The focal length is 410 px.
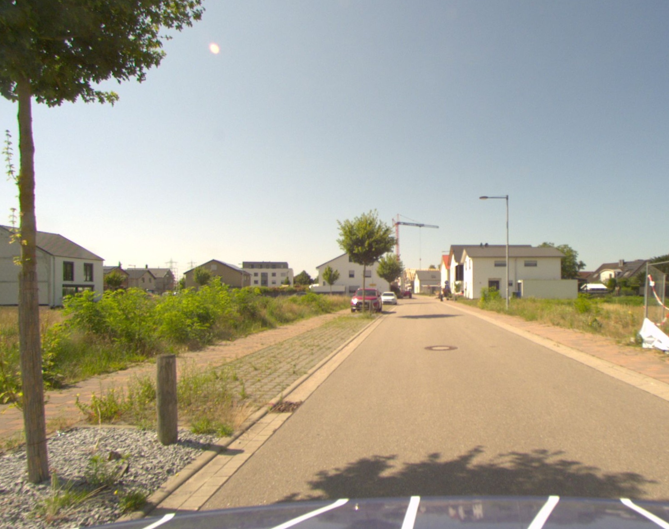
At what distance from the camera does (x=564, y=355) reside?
337 inches

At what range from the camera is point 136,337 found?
1006cm

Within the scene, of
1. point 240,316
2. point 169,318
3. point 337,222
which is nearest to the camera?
point 169,318

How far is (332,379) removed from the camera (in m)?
7.77

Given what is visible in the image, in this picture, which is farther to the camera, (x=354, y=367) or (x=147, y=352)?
(x=147, y=352)

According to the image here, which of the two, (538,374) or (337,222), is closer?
(538,374)

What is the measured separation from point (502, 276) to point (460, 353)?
4561 centimetres

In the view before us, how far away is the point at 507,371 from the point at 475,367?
0.85m

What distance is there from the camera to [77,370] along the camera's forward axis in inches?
309

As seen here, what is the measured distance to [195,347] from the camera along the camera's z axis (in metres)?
11.5

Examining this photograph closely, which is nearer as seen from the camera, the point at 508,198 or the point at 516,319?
the point at 516,319

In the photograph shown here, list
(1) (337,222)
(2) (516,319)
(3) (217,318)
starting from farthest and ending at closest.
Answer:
(1) (337,222), (2) (516,319), (3) (217,318)

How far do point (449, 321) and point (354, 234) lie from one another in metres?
7.33

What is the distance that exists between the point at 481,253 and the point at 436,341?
144 feet

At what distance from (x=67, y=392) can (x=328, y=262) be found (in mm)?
70741

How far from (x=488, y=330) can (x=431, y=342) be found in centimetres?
342

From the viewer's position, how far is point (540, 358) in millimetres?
8379

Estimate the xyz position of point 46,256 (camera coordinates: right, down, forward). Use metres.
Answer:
(-32.58, -0.68, 56.02)

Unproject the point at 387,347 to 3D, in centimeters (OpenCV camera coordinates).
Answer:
(158, 235, 1142)

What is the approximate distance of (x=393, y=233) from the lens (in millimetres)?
22817

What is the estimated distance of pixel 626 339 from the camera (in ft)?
32.4

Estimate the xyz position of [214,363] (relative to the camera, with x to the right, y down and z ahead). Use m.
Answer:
(-2.50, 2.19, 9.60)

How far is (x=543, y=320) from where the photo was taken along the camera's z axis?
52.4 ft
